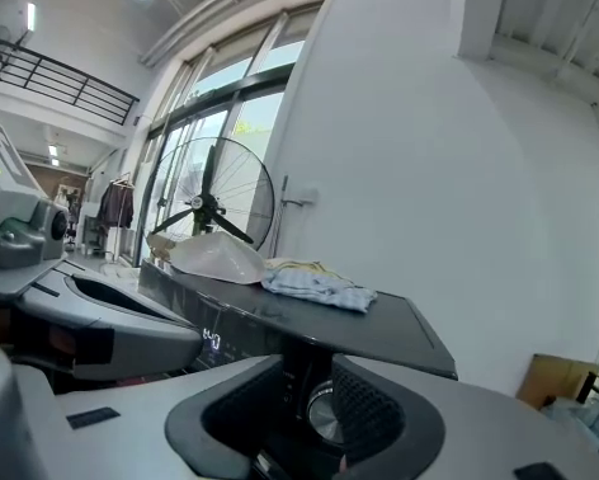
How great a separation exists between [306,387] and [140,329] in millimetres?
160

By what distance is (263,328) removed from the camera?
0.192 meters

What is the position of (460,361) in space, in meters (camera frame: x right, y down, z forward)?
(0.725, 0.535, 0.604)

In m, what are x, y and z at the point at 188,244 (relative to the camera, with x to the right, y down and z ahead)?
(-0.206, 0.005, 0.333)

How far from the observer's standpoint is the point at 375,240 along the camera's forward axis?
0.846 m

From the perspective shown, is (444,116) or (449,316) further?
(444,116)

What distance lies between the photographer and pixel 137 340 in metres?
0.072

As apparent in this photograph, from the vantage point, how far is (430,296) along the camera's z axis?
71.1 cm

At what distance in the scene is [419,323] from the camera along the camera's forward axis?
0.284 m

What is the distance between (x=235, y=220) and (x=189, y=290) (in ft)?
3.100

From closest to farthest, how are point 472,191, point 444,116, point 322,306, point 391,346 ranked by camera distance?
point 391,346 < point 322,306 < point 472,191 < point 444,116

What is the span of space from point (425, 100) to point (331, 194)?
2.437ft

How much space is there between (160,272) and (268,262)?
326 millimetres

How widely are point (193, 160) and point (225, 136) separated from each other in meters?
0.524

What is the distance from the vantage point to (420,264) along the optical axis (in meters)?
0.748

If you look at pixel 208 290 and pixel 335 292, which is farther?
pixel 335 292

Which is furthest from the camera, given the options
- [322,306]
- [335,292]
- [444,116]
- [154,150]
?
[154,150]

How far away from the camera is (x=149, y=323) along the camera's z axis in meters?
0.083

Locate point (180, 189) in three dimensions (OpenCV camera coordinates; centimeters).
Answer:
(-134.5, -58.7, 200.6)

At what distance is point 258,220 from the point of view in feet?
3.327

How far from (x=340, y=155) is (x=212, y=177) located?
67.2 cm

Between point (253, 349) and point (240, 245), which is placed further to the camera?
point (240, 245)

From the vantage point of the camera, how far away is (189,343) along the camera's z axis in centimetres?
9.5
